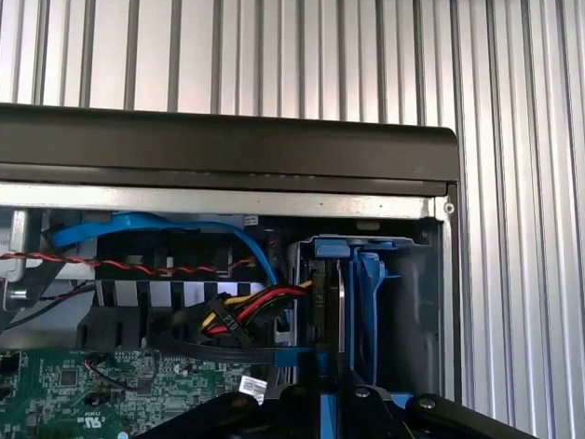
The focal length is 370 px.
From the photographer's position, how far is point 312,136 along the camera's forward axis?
17.1 cm

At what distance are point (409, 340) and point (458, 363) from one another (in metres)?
0.042

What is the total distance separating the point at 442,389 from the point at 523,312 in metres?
0.248

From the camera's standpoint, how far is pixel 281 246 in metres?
0.225

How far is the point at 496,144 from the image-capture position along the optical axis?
37.5 centimetres

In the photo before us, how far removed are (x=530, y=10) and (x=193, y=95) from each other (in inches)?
14.51

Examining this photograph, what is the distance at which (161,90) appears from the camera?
344mm

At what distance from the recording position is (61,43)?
33.8cm

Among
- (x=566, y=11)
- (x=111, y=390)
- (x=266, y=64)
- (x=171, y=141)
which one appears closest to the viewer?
(x=171, y=141)

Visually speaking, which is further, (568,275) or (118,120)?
(568,275)

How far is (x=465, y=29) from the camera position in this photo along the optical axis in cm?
38.4

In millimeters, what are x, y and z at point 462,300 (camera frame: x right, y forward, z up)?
(166, 356, -79)

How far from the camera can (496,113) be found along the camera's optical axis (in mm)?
379

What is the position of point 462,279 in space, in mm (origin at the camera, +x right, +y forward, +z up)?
(167, 358, -59)

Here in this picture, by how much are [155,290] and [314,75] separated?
254mm

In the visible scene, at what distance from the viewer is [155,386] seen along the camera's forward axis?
29.4 centimetres

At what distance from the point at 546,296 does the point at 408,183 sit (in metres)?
0.294

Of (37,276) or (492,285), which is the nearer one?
(37,276)

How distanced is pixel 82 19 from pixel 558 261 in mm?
523

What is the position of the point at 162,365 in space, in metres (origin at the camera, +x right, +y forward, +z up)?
(-0.106, 0.296, -0.119)

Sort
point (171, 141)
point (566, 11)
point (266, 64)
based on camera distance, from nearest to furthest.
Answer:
1. point (171, 141)
2. point (266, 64)
3. point (566, 11)

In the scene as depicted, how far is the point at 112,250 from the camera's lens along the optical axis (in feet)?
0.725

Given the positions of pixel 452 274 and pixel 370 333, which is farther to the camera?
pixel 370 333
